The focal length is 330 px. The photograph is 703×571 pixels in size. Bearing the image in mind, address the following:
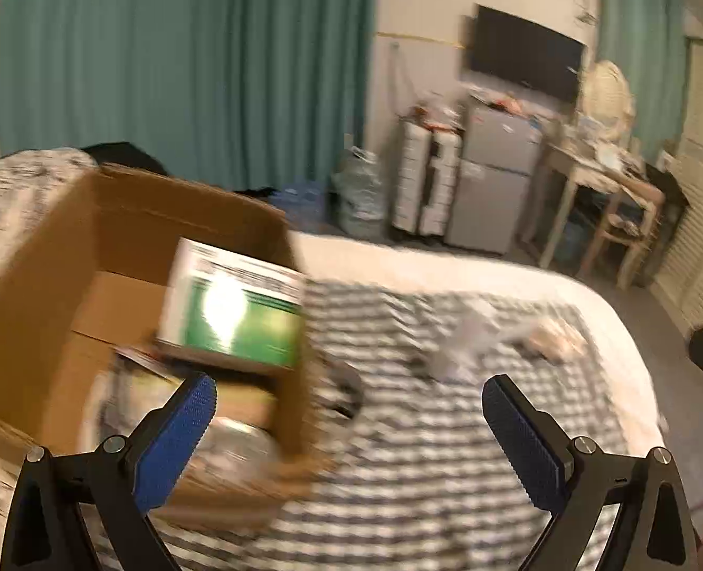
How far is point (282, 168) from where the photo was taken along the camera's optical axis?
2.012 meters

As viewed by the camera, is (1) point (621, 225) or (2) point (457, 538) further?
(1) point (621, 225)

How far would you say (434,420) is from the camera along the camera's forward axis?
11.59 inches

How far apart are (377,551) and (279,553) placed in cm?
7.6

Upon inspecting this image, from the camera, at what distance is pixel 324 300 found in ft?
1.315

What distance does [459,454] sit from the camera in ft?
0.870

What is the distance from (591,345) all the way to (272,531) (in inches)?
17.25

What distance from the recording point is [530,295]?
448 mm

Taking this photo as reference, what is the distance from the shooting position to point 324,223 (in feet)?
5.893

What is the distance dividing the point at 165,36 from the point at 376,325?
1.625 meters

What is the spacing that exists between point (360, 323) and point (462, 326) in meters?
0.125

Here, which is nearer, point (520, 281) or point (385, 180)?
point (520, 281)

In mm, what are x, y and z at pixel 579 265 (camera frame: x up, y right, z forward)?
(112, 1315, 1531)

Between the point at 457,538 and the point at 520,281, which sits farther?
the point at 520,281

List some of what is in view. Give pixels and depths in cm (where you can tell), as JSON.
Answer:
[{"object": "striped cloth", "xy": [415, 503], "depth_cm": 22.7}, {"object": "green-and-white carton", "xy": [234, 312], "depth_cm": 20.6}, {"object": "open cardboard box", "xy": [32, 302]}]

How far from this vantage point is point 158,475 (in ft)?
0.203

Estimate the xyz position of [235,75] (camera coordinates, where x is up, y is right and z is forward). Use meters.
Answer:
(1.313, -0.725, 1.627)

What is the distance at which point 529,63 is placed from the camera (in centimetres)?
130.2
